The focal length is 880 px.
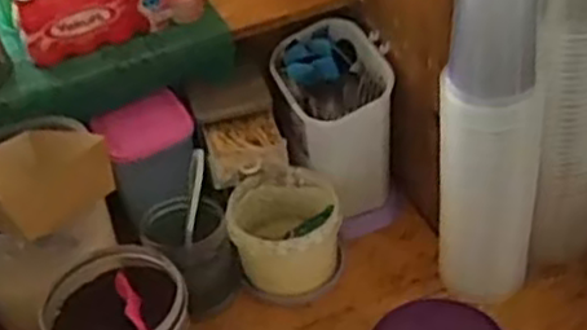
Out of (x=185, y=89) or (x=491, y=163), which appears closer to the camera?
(x=491, y=163)

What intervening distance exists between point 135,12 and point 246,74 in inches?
5.30

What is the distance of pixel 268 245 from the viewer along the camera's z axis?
0.875 meters

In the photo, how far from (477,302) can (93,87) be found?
1.497 feet

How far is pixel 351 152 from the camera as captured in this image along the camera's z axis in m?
0.931

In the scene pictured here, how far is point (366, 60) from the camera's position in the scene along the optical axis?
982 millimetres

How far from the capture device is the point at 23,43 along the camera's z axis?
0.924m

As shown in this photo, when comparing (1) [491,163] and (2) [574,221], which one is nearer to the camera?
(1) [491,163]

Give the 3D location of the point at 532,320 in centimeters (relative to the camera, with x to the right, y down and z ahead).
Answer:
(24.3, 15.8, 87.8)

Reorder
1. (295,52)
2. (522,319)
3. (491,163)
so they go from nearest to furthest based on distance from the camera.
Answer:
(491,163)
(522,319)
(295,52)

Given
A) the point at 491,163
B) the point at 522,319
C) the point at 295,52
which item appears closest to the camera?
the point at 491,163

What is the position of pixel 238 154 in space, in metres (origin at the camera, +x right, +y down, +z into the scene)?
(-0.059, -0.011, 0.945)

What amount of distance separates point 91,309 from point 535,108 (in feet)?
1.404

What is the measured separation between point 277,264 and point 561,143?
30.2 cm

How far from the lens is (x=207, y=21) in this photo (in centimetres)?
94.5

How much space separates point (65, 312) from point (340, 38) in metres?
0.437

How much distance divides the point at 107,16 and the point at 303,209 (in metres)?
0.289

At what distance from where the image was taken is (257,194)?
94.2cm

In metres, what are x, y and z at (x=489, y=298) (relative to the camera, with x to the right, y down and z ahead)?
(0.203, 0.138, 0.897)

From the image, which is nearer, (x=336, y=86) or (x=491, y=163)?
(x=491, y=163)

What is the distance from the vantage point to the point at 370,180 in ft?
3.138

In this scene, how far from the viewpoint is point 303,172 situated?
948 mm

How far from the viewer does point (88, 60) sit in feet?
2.999
